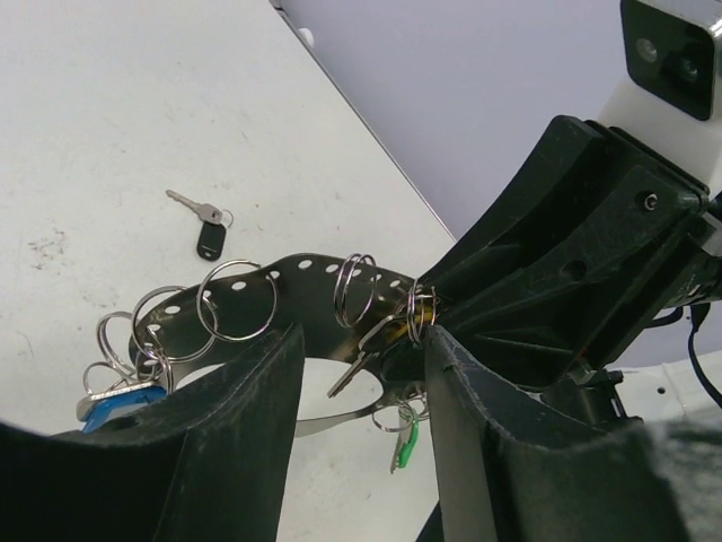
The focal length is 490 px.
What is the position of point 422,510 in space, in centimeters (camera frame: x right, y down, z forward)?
(5.5, 21.4, 43.0)

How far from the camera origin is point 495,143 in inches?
29.16

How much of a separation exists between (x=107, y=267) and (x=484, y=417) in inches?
14.18

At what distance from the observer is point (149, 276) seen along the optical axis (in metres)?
0.387

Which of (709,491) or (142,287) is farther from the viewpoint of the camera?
(142,287)

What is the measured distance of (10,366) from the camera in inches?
11.65

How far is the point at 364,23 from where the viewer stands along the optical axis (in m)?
0.793

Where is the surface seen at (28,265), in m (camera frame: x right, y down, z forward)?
(-0.223, -0.003, 0.334)

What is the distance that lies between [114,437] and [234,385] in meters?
0.033

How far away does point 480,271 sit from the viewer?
195 mm

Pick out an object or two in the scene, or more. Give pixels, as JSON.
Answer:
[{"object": "thin grey perforated metal keyring", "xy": [300, 274]}]

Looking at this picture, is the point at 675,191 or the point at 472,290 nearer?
the point at 675,191

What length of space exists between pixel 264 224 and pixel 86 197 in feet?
0.535

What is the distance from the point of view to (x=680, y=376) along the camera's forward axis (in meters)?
0.434

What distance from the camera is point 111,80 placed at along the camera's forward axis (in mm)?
474

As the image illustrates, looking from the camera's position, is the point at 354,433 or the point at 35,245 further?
the point at 354,433

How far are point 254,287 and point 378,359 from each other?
5.8 cm

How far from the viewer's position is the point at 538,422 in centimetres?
7.4
